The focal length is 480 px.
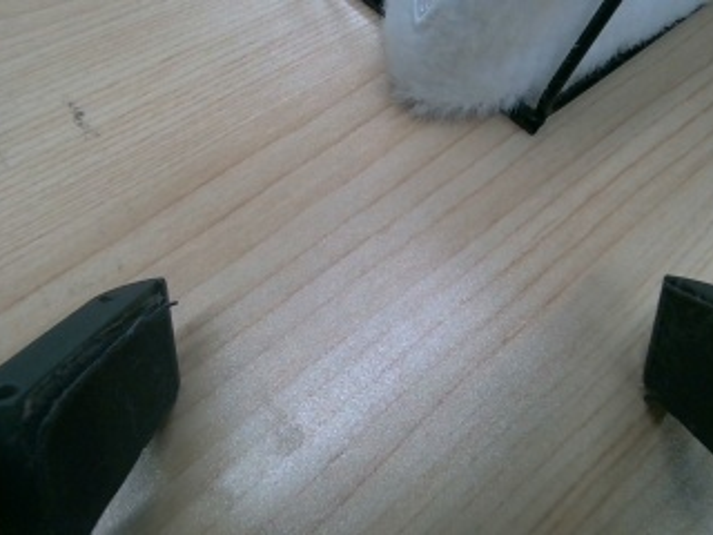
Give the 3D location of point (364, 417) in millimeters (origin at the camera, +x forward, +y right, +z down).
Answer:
(93, 2, 29)

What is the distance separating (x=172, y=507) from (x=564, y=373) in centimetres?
7.9

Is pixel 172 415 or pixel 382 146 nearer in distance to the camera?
pixel 172 415

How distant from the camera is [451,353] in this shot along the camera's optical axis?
9.8cm

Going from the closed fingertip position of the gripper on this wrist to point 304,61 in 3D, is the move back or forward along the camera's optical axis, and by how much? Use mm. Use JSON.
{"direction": "forward", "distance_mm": 23}

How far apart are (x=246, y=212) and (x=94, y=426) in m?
0.062

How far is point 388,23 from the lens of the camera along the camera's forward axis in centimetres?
11.7

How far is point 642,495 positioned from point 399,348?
0.051 meters

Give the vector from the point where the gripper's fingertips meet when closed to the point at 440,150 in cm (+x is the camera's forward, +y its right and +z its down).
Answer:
(0.9, 1.0, -3.6)

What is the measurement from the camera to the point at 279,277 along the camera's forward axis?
107mm

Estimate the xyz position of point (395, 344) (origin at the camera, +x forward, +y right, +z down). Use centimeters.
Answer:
(10.0, 0.8, 1.6)

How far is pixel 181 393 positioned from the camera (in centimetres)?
9.6

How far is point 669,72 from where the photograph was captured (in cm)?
13.2

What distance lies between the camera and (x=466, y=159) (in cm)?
12.0

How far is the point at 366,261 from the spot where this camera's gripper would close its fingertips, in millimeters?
12

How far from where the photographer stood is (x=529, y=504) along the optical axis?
0.283ft

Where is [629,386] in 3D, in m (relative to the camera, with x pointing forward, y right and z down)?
(0.095, 0.054, 0.024)

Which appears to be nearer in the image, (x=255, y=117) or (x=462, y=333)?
(x=462, y=333)

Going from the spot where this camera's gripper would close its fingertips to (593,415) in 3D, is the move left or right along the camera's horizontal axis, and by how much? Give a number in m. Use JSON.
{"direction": "right", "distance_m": 0.035}

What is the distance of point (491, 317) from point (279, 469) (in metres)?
0.052

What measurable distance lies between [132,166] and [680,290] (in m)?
0.120

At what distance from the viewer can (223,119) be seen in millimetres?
126

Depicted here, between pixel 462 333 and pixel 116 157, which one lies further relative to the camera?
pixel 116 157

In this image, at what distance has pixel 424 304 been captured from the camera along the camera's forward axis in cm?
10.3

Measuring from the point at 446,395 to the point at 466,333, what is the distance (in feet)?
0.045
